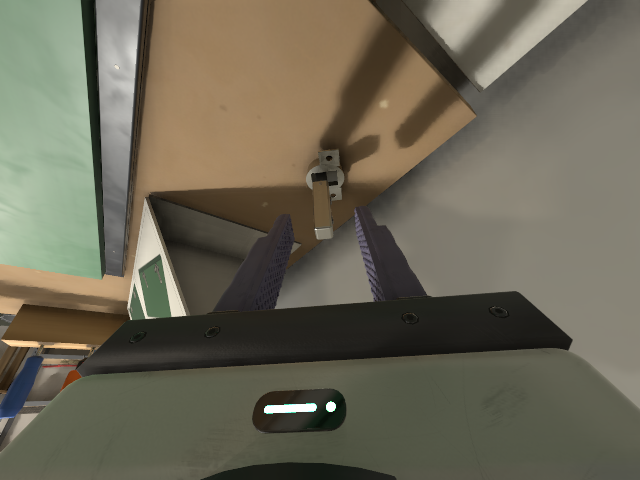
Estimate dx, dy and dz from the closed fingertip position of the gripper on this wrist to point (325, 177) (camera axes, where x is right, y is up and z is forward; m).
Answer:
(0.002, 0.045, 0.023)

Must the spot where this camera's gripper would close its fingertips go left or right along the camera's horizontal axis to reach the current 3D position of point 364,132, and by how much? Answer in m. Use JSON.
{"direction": "right", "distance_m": 0.035}

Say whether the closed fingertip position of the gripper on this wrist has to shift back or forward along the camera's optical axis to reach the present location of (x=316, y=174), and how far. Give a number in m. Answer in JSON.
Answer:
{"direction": "forward", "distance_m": 0.027}

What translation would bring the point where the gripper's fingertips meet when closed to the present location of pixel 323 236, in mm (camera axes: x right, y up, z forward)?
(0, -11, -1)

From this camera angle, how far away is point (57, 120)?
6.70 inches

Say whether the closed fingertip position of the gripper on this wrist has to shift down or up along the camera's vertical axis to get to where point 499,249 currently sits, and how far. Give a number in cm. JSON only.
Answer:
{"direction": "down", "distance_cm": 2.1}

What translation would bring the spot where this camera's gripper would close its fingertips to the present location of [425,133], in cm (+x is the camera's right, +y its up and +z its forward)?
(9.0, 8.0, 0.8)

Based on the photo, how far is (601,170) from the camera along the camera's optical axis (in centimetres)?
14.8

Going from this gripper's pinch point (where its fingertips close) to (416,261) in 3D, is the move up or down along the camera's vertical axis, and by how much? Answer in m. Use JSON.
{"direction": "down", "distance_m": 0.035}

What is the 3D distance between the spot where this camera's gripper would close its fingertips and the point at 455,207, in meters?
0.120

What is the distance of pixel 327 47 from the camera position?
16.0 centimetres

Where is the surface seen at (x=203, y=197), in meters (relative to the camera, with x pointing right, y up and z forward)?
(-0.128, 0.047, 0.271)

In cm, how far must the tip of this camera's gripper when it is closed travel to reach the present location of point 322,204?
1.7

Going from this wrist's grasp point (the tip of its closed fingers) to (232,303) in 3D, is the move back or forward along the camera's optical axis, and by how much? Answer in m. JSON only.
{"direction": "back", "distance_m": 0.105}

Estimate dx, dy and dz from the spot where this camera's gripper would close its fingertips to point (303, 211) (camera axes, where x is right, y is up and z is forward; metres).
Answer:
(-0.023, 0.021, 0.090)

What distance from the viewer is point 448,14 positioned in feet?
0.539

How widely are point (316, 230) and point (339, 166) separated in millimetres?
74

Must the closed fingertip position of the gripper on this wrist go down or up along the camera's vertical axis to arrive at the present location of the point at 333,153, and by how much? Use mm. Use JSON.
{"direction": "up", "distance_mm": 61}

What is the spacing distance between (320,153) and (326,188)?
0.030 m
